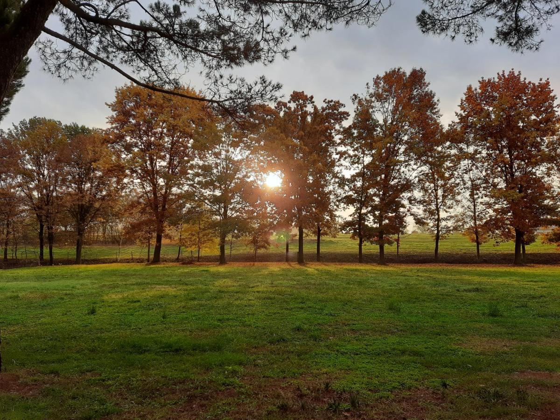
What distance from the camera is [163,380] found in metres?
4.06

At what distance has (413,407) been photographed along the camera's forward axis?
11.1 ft

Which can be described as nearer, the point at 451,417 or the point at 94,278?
the point at 451,417

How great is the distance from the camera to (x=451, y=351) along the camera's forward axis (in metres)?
5.11

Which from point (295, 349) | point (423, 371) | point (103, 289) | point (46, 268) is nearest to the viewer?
point (423, 371)

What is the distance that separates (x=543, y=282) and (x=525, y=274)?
13.0 ft

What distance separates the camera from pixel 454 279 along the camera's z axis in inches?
546

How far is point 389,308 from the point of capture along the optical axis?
8.16m

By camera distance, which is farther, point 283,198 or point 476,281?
point 283,198

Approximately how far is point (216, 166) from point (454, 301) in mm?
19861

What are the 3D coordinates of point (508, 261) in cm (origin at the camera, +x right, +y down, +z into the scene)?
(2291, 516, 2803)

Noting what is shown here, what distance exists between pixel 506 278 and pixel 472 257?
1749 centimetres

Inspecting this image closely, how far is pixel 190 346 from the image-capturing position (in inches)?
207

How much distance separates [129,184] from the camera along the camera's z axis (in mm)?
24297

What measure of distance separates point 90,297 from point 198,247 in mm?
15693

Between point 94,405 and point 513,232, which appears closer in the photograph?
point 94,405

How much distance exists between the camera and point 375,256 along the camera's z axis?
3291 cm

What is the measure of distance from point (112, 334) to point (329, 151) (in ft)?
71.5

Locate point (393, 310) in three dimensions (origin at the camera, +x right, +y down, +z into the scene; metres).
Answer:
(3.25, 2.86, 8.00)

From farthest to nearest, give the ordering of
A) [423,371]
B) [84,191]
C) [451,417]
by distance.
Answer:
[84,191], [423,371], [451,417]

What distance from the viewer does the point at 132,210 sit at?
25062 millimetres

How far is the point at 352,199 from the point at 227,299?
17.7 m

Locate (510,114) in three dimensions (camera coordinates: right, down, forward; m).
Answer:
(18.26, -7.55, 22.16)
